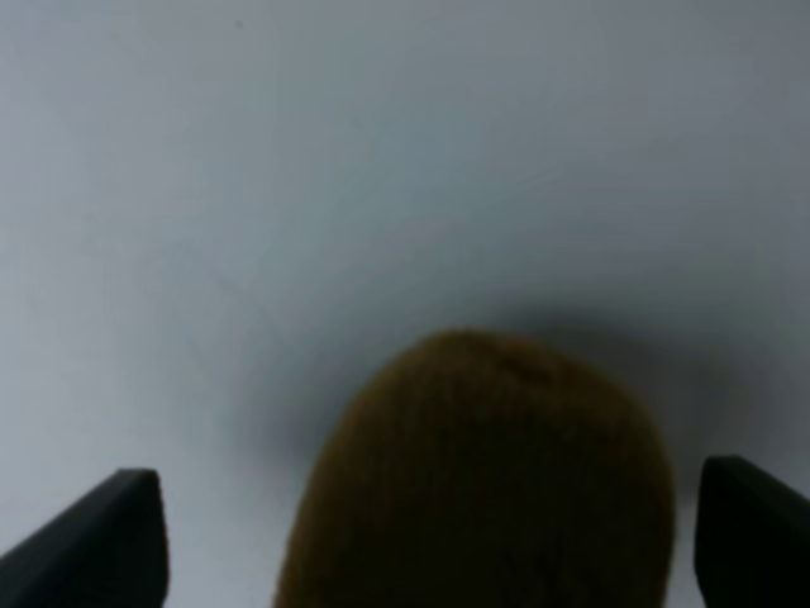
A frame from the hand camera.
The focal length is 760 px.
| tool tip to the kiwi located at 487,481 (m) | 0.017 |
